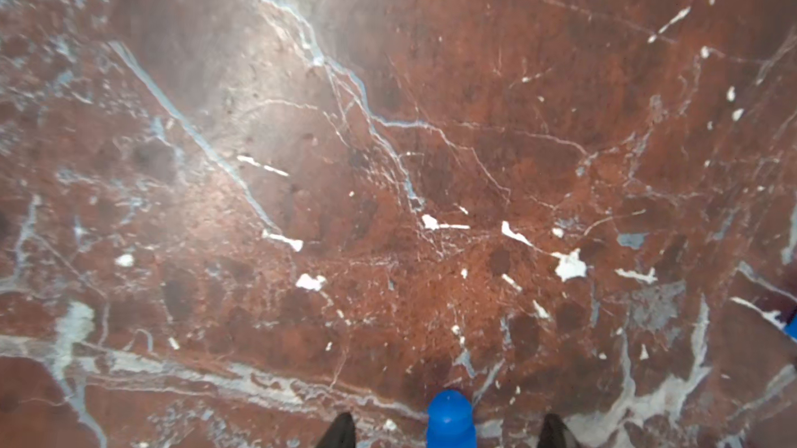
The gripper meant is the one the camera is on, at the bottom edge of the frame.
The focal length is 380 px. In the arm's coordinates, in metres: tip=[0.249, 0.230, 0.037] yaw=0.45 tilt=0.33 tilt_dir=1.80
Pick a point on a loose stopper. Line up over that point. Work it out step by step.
Loose stopper: pixel (450, 443)
Where the gripper would land: (439, 364)
Gap right in the image ≈ 0.003 m
Gap up in the image ≈ -0.018 m
Image right, in the arm's axes = (cos(yaw), sin(yaw)) = (cos(0.45), sin(0.45)) = (0.900, 0.435)
Image up, in the arm's axes = (-sin(yaw), cos(yaw)) = (-0.435, 0.900)
Move = gap right × image right + gap up × image up = 0.003 × (0.900, 0.435) + (-0.018) × (-0.435, 0.900) = (0.011, -0.015) m
Target = tip + move = (0.249, 0.230) + (0.011, -0.015) = (0.260, 0.215) m
Length of the move = √(0.011² + (-0.015)²) = 0.019 m
Lined up to begin with (within 0.02 m)? 0.019 < 0.02, so yes
